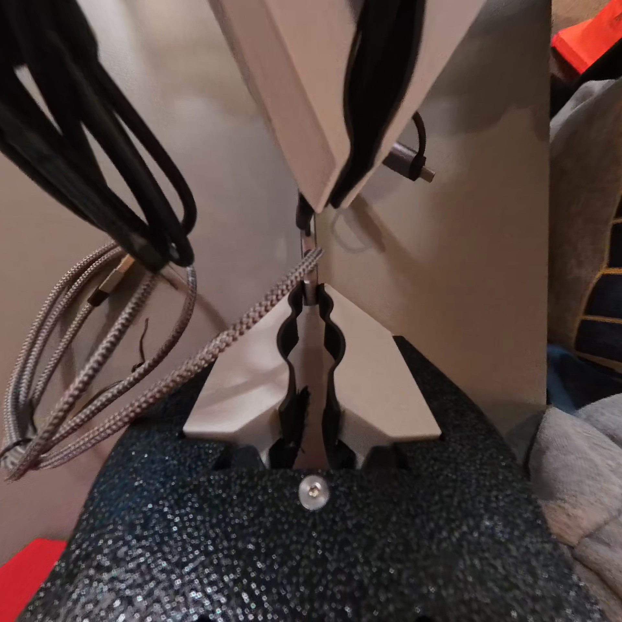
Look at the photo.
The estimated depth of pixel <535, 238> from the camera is 19.2 cm.
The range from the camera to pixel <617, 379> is 23.5 cm.
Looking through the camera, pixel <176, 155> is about 15.7 cm away.
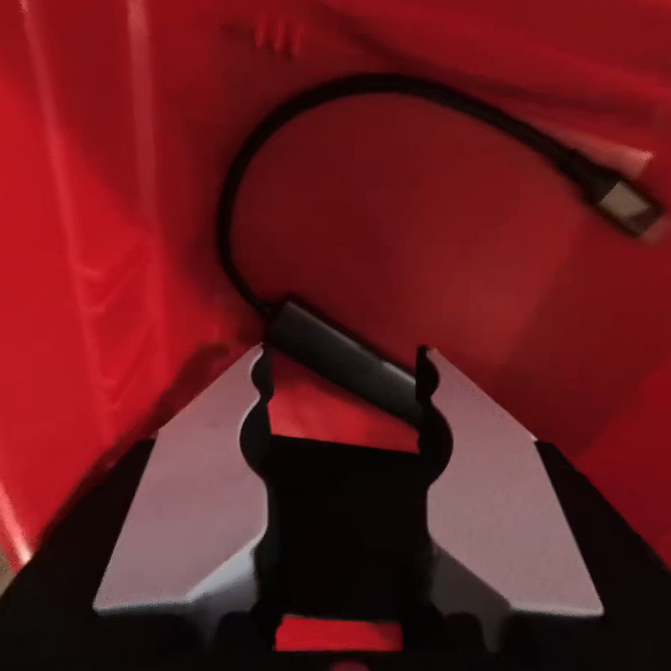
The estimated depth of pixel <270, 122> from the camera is 12.9 cm.
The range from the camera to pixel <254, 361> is 12.0 cm.
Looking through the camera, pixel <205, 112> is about 12.7 cm away.
